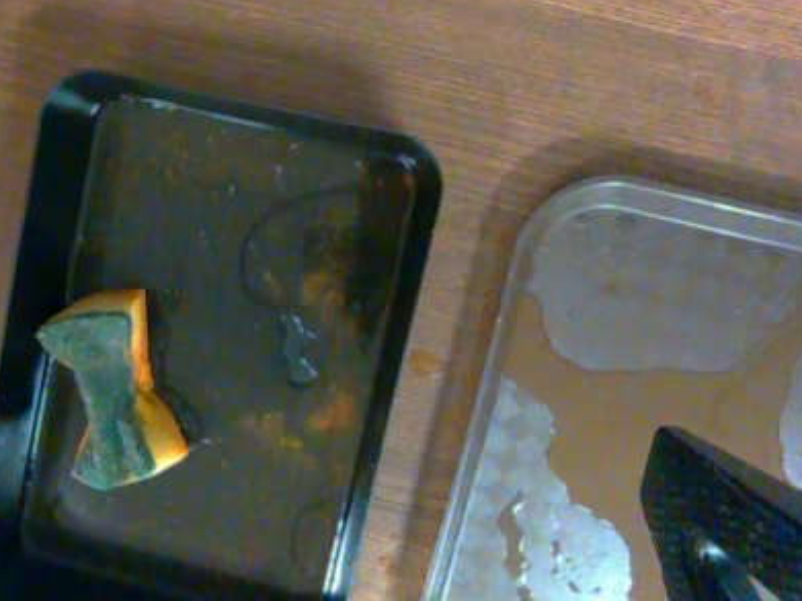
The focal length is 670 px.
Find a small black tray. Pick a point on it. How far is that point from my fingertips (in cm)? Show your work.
Where the fingertips would meet: pixel (314, 468), depth: about 9.5 cm
Small black tray: pixel (238, 107), depth: about 32.3 cm
Forward = object depth - fingertip depth = 32.3 - 9.5 = 22.8 cm
Right of the fingertips: about -3.9 cm
Down from the fingertips: about -9.5 cm
Distance = sqrt(forward^2 + right^2 + down^2) = sqrt(22.8^2 + (-3.9)^2 + (-9.5)^2) = 25.0 cm
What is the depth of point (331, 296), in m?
0.34
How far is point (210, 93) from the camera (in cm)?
33.8
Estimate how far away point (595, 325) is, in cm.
32.9
